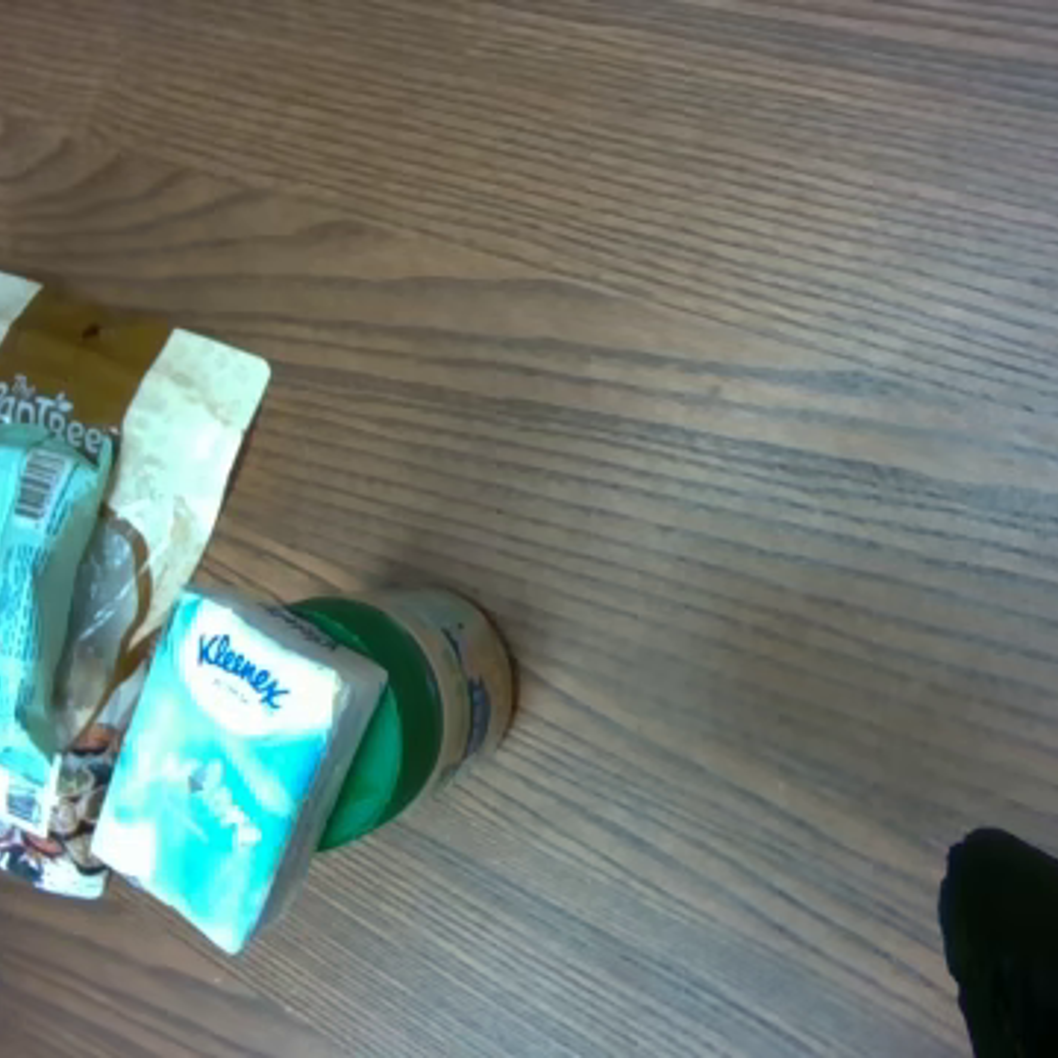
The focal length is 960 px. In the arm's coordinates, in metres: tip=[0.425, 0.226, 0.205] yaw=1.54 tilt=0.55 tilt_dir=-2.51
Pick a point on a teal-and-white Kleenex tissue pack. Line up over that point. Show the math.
Teal-and-white Kleenex tissue pack: pixel (257, 700)
Where the gripper would land: (731, 637)
Offset right in the picture ≈ -0.095 m
Offset up in the picture ≈ -0.007 m
Picture right, in the arm's axes = (cos(yaw), sin(yaw)) = (cos(1.54), sin(1.54)) = (0.031, 1.000)
Picture up, in the arm's axes = (-sin(yaw), cos(yaw)) = (-1.000, 0.031)
Move = offset right × picture right + offset up × picture up = -0.095 × (0.031, 1.000) + (-0.007) × (-1.000, 0.031) = (0.004, -0.095) m
Goal = tip + move = (0.425, 0.226) + (0.004, -0.095) = (0.429, 0.131) m
Length of the move = √(0.004² + (-0.095)²) = 0.095 m
Lined up to begin with (within 0.02 m)? 0.095 ≥ 0.02, so no
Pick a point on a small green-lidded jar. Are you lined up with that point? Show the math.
Small green-lidded jar: pixel (421, 630)
Where the gripper would land: (731, 637)
Offset right in the picture ≈ -0.081 m
Offset up in the picture ≈ 0.004 m
Picture right, in the arm's axes = (cos(yaw), sin(yaw)) = (cos(1.54), sin(1.54)) = (0.031, 1.000)
Picture up, in the arm's axes = (-sin(yaw), cos(yaw)) = (-1.000, 0.031)
Move = offset right × picture right + offset up × picture up = -0.081 × (0.031, 1.000) + 0.004 × (-1.000, 0.031) = (-0.007, -0.081) m
Goal = tip + move = (0.425, 0.226) + (-0.007, -0.081) = (0.418, 0.145) m
Length of the move = √((-0.007)² + (-0.081)²) = 0.081 m
Lined up (within 0.02 m)? 0.081 ≥ 0.02, so no
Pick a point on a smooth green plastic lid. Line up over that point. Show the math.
Smooth green plastic lid: pixel (395, 759)
Where the gripper would land: (731, 637)
Offset right in the picture ≈ -0.073 m
Offset up in the picture ≈ -0.025 m
Picture right, in the arm's axes = (cos(yaw), sin(yaw)) = (cos(1.54), sin(1.54)) = (0.031, 1.000)
Picture up, in the arm's axes = (-sin(yaw), cos(yaw)) = (-1.000, 0.031)
Move = offset right × picture right + offset up × picture up = -0.073 × (0.031, 1.000) + (-0.025) × (-1.000, 0.031) = (0.023, -0.074) m
Goal = tip + move = (0.425, 0.226) + (0.023, -0.074) = (0.448, 0.152) m
Length of the move = √(0.023² + (-0.074)²) = 0.077 m
Lined up to begin with (within 0.02 m)? 0.077 ≥ 0.02, so no
